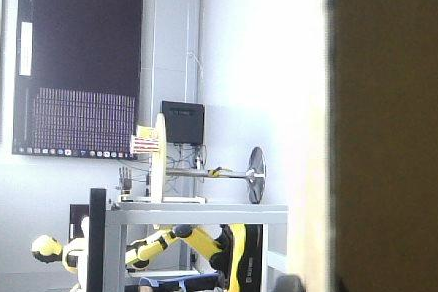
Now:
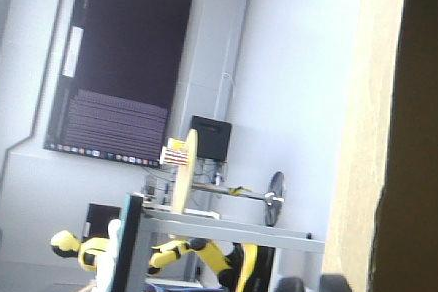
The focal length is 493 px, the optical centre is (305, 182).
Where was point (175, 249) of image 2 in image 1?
[160, 239]
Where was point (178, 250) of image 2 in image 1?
[164, 240]
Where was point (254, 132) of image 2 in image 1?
[227, 109]
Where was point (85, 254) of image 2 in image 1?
[68, 256]
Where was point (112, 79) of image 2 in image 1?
[72, 73]
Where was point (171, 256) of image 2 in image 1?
[157, 247]
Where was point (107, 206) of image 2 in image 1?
[88, 205]
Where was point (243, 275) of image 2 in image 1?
[235, 256]
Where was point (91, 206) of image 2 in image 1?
[72, 207]
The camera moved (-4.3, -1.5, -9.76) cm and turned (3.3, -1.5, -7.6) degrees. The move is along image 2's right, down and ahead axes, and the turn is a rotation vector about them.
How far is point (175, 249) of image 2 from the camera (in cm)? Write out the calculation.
In image 1: (160, 239)
Lens distortion: small
With the camera's turn undone = (160, 239) rotated by (-3.3, 1.5, 7.6) degrees = (165, 248)
Disparity in x = 165 - 175 = -10 px
Pixels from centre = 165 - 305 = -140 px
Depth = (focal length · move right - pixels from centre · move ahead) / disparity = (493 · (-4.3) - (-140) · (-9.76)) / (-10) = (-2119.9 - 1366.4) / (-10) = -3486.3 / (-10) = 348.6 cm
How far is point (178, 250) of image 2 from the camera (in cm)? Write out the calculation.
In image 1: (164, 240)
Lens distortion: small
With the camera's turn undone = (164, 240) rotated by (-3.3, 1.5, 7.6) degrees = (169, 250)
Disparity in x = 169 - 178 = -9 px, too small to triangulate
Depth ≈ 355.5 cm
